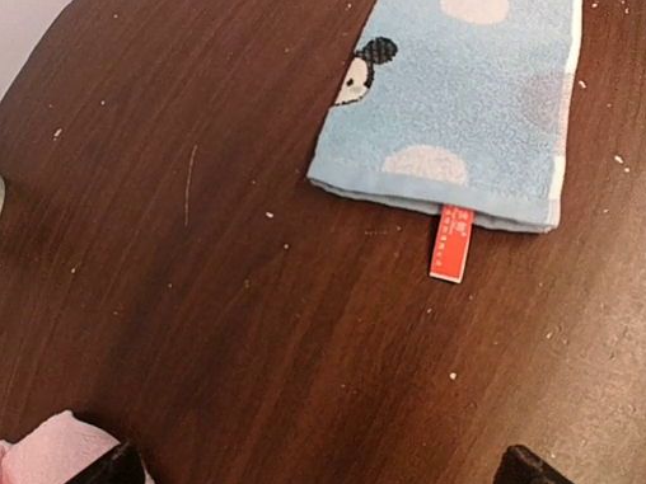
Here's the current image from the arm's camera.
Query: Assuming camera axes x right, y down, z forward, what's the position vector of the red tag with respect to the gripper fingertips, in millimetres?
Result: [62, -59, 97]
